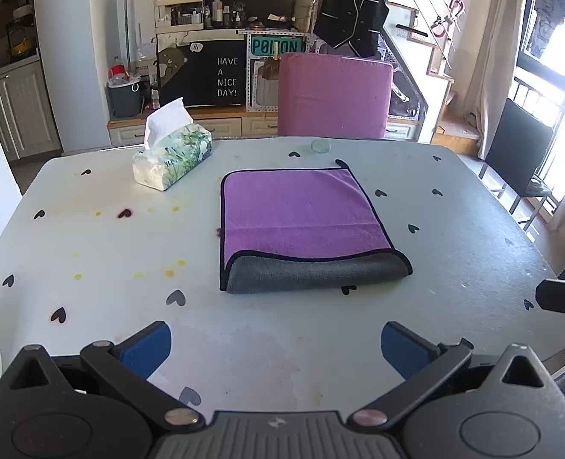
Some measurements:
Compared with the tissue pack at (172, 158), is the pink chair at (334, 94) farther from the camera? Write 1 for yes and 0 for no. 1
Depth estimate for the black chair at (520, 151), please. approx. 1.417 metres
When you look at this photo, can you tell me which of the two, pixel (493, 46) or the purple towel at (298, 211), is positioned farther away from the camera that took it? pixel (493, 46)
